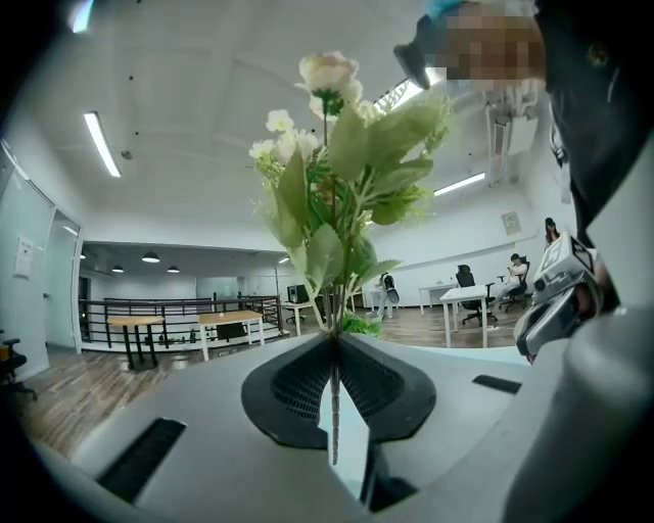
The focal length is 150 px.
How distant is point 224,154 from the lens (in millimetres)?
2275

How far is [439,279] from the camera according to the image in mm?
4178

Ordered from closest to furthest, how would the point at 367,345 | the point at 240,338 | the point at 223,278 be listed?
the point at 367,345 < the point at 240,338 < the point at 223,278

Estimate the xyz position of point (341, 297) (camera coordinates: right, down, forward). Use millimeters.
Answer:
(7, 26, 99)

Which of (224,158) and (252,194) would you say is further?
(252,194)

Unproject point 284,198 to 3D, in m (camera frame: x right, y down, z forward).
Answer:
(-0.029, -0.037, 0.090)

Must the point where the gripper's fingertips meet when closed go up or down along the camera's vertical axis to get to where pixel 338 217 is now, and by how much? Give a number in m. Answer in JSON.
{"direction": "up", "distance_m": 0.079}

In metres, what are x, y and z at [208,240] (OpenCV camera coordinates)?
(-2.646, -0.368, 2.846)

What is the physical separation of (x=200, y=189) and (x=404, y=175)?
13.579ft

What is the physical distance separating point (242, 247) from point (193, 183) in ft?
6.027

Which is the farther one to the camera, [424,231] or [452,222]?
[424,231]

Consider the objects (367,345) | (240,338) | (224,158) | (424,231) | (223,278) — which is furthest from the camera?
(424,231)

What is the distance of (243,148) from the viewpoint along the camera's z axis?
2.296 metres

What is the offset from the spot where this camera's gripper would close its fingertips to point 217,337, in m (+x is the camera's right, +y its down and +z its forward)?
(-2.398, 1.636, 2.500)

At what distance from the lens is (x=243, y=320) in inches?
82.77

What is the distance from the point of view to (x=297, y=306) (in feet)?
11.391

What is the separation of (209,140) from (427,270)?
6316 millimetres

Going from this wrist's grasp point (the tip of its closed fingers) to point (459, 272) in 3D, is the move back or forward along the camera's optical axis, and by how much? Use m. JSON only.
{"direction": "forward", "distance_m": 2.373}

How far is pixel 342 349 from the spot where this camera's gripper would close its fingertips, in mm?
17

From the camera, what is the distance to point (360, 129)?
77 mm

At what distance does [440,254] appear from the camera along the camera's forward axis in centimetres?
419.8

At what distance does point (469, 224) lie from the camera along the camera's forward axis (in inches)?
140.38

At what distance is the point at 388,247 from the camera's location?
5.503 m

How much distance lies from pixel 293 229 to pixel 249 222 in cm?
399.8

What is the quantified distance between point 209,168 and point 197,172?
0.307 meters

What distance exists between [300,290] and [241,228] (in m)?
2.123
